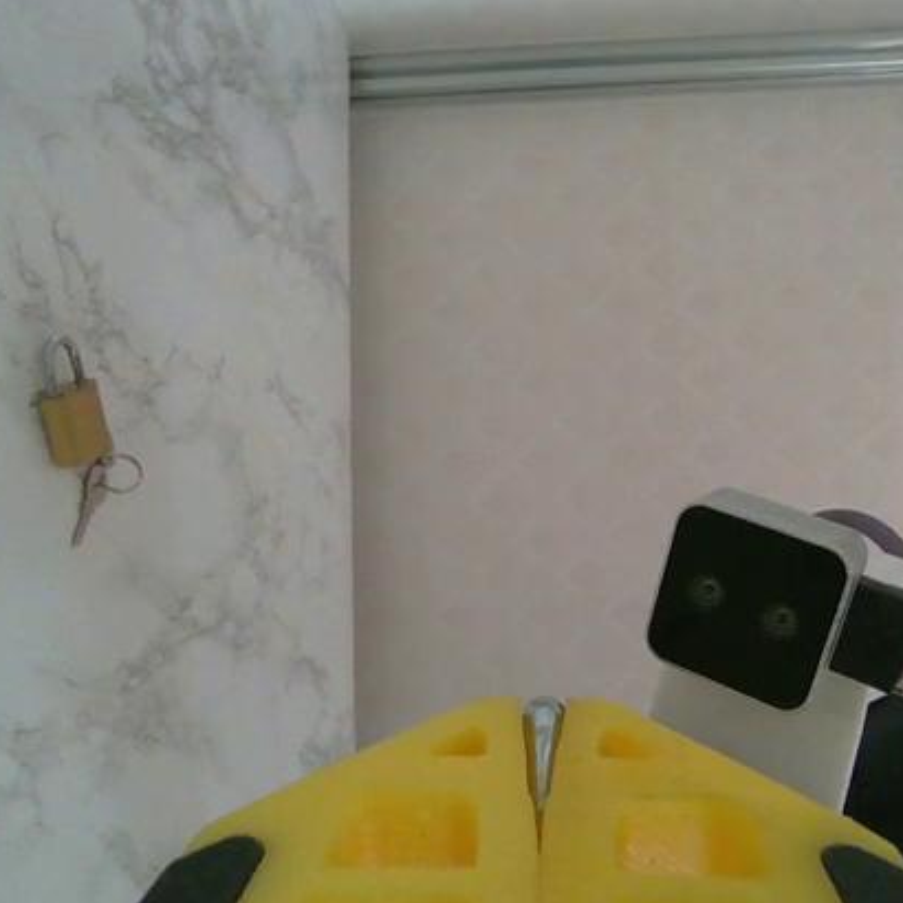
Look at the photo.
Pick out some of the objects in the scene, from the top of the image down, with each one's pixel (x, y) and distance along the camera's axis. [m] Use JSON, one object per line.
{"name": "brass padlock", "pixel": [73, 421], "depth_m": 0.285}
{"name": "silver key", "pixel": [95, 490], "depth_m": 0.310}

